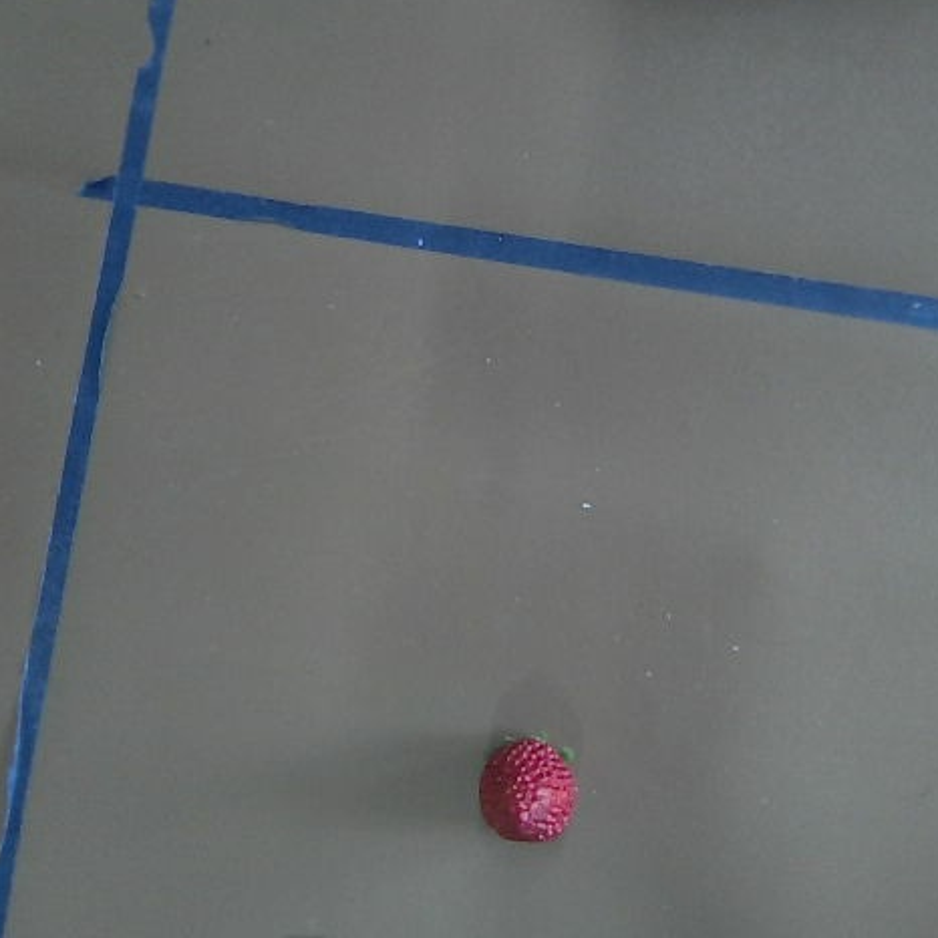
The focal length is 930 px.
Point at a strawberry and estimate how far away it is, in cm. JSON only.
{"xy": [528, 786], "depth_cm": 28.7}
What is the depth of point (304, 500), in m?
0.327
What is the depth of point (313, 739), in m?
0.326
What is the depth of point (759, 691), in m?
0.302
